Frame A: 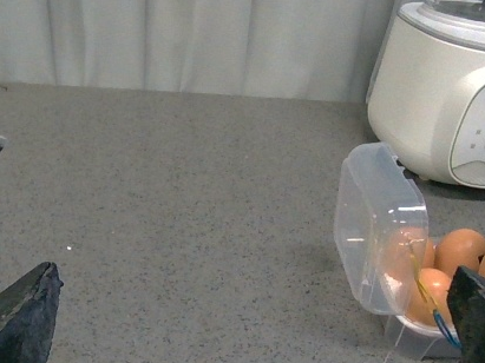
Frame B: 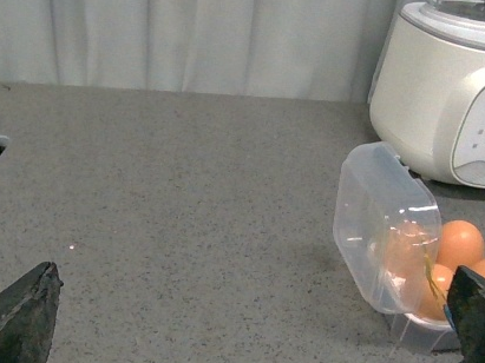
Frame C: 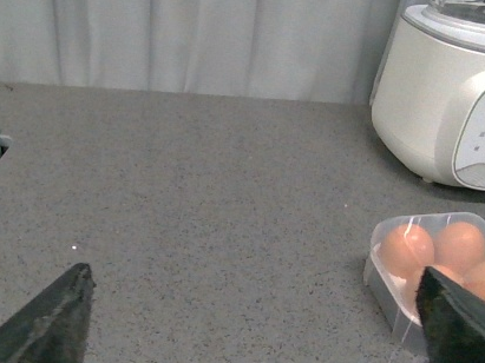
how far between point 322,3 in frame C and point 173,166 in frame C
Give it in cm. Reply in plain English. Approximately 33.8 centimetres.
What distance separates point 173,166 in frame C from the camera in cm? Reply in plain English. Somewhere near 55.5 centimetres.
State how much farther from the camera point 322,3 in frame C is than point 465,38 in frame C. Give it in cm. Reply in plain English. Close to 19.7 centimetres.
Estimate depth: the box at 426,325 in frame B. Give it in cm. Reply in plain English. Roughly 34.1 centimetres.
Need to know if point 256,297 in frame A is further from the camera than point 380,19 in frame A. no
